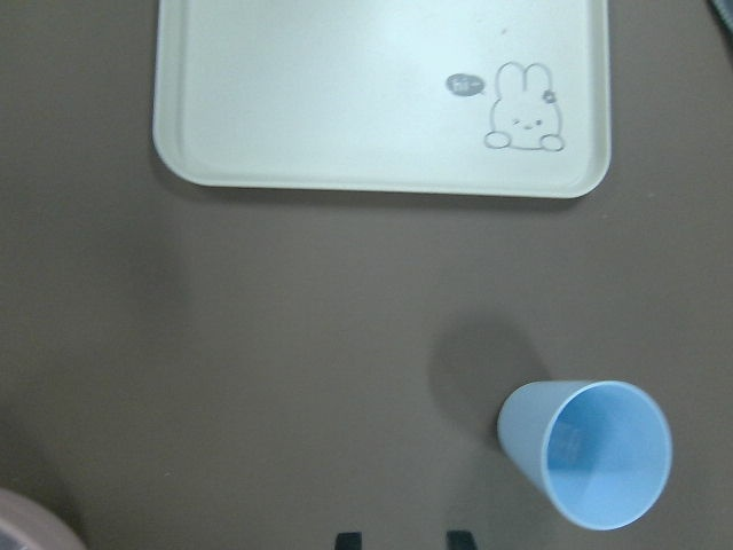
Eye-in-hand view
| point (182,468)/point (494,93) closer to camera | point (182,468) |
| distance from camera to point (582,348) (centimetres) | 37.6 |
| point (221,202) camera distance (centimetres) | 33.9 |
